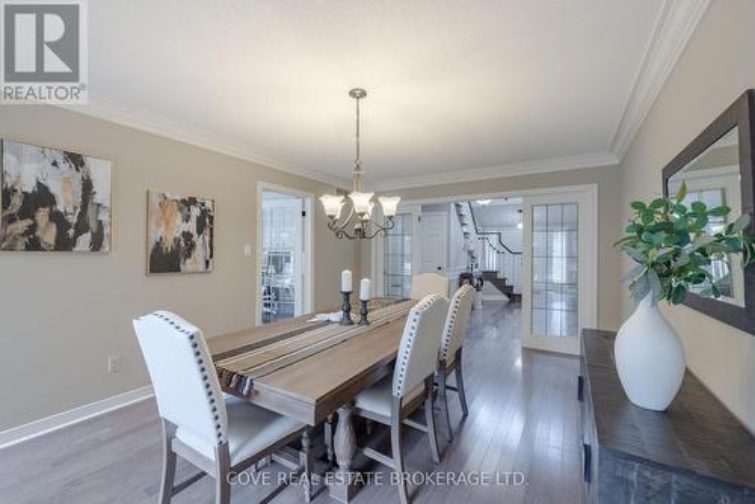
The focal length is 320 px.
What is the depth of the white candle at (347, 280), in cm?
235.4
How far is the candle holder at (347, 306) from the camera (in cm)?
246.9
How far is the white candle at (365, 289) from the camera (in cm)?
242.4
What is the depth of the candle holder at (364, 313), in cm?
247.1
